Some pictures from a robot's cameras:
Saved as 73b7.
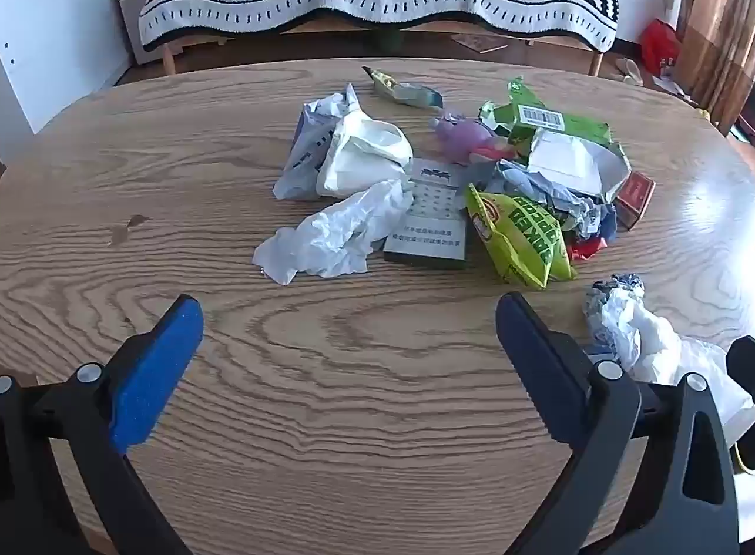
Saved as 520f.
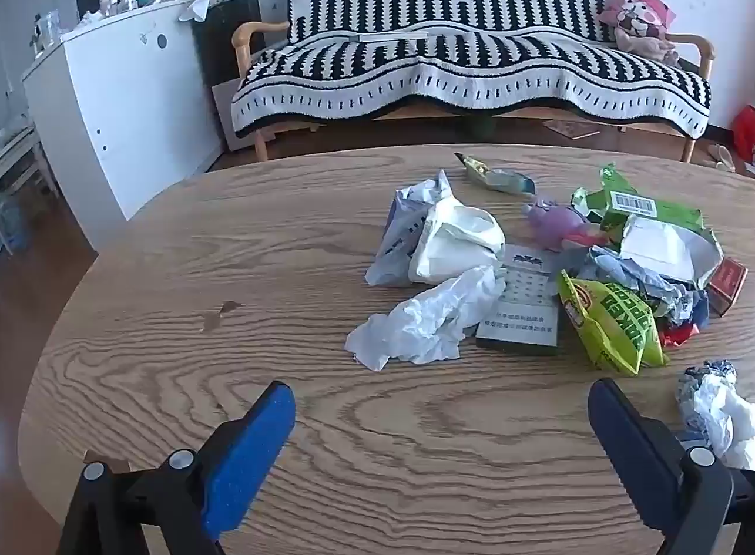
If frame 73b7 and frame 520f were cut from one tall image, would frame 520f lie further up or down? Up.
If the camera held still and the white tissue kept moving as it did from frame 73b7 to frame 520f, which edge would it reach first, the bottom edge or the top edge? The bottom edge.
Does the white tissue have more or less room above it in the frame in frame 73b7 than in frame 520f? Less.
